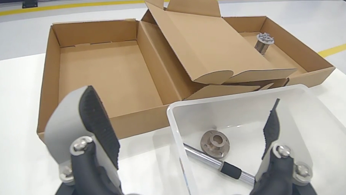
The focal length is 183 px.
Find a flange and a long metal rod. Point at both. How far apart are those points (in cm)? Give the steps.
Flange: pixel (214, 141), depth ≈ 34.4 cm
Long metal rod: pixel (219, 166), depth ≈ 32.4 cm
Gap across the image ≈ 3.9 cm
Depth gap = 34.4 - 32.4 = 2.0 cm
Straight-line distance = √(gap across the image² + depth gap²) = √(3.9² + 2.0²) = 4.4 cm
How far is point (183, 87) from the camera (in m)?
0.362
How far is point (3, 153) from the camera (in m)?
0.303
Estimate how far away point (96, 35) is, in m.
0.508
